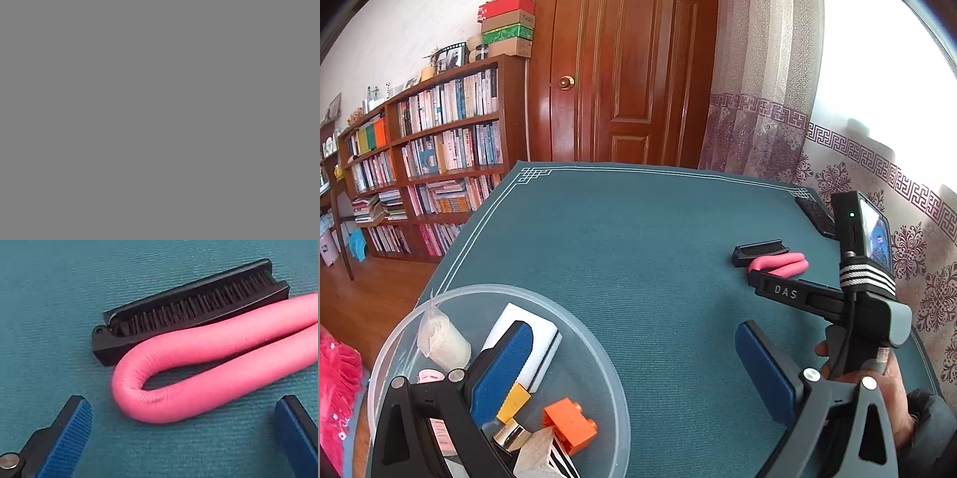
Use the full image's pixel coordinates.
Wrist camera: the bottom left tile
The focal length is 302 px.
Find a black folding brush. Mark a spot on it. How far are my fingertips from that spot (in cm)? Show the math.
Where the fingertips would meet: at (182, 403), depth ≈ 12.9 cm
Black folding brush: at (191, 306), depth ≈ 14.6 cm
Forward = object depth - fingertip depth = 14.6 - 12.9 = 1.7 cm
Right of the fingertips ≈ 0.4 cm
Down from the fingertips ≈ -4.3 cm
Straight-line distance = sqrt(forward^2 + right^2 + down^2) = sqrt(1.7^2 + 0.4^2 + (-4.3)^2) = 4.6 cm
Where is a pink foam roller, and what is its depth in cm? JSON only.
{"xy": [230, 352], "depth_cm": 12.8}
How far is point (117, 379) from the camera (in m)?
0.126
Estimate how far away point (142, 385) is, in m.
0.133
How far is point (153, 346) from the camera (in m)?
0.129
